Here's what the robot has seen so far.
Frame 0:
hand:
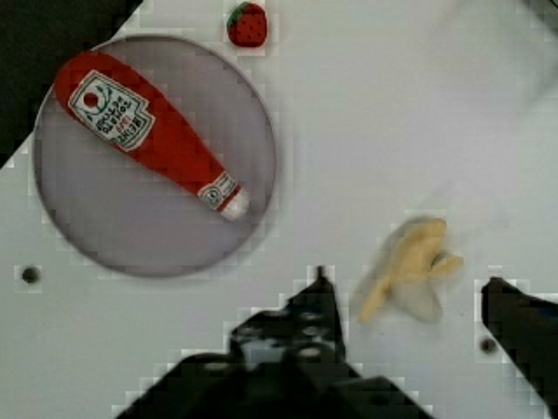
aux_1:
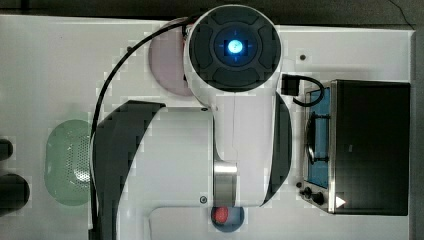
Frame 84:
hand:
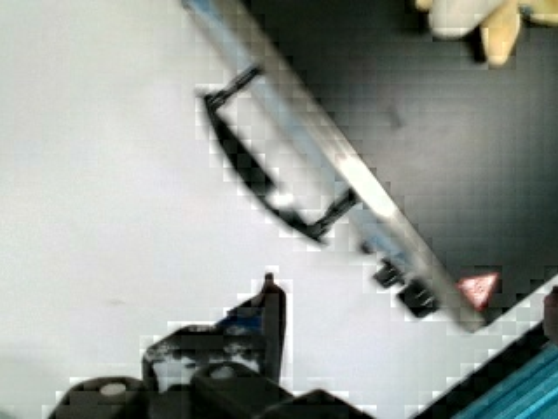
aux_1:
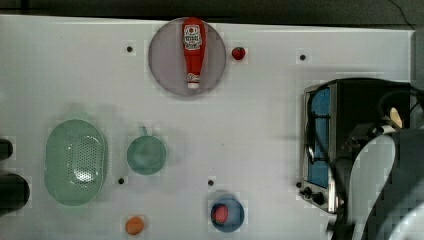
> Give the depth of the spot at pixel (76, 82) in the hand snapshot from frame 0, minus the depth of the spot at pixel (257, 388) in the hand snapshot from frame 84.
0.412 m
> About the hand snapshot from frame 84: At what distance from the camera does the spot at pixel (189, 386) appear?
0.107 m
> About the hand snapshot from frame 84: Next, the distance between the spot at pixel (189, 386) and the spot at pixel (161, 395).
0.006 m
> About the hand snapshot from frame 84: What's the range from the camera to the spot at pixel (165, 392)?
0.105 m
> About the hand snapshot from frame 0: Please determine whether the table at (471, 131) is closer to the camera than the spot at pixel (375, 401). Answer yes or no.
no
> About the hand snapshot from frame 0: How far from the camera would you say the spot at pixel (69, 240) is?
0.571 m
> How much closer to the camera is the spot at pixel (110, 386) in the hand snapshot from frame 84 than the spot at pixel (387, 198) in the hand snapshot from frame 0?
0.465 m
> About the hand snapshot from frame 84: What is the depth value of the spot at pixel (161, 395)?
0.102 m
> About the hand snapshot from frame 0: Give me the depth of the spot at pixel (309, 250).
0.563 m
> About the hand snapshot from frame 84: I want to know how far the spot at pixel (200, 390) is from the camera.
0.102 m
